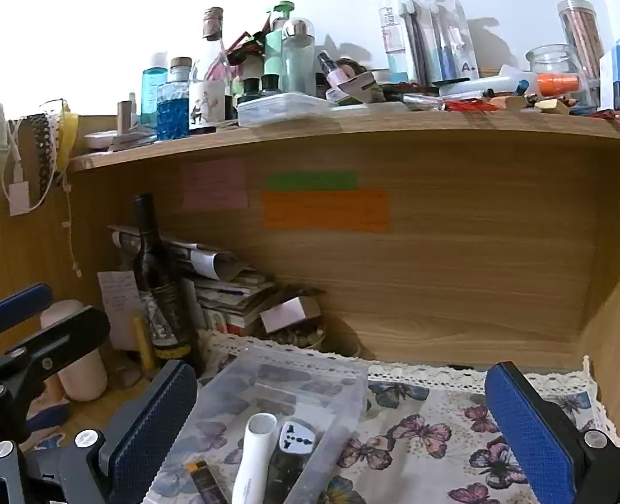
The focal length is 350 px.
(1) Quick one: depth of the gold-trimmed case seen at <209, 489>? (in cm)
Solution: Roughly 27.7 centimeters.
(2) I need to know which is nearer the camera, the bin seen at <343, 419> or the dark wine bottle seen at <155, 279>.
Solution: The bin is in front.
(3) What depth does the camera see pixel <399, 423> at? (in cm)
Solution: It's 37.7 centimeters away.
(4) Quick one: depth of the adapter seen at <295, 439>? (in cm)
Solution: Its depth is about 32.7 centimeters.
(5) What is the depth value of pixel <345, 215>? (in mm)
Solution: Depth: 517 millimeters.
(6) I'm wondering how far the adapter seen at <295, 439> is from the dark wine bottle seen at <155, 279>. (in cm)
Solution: It comes to 28.6 centimeters.
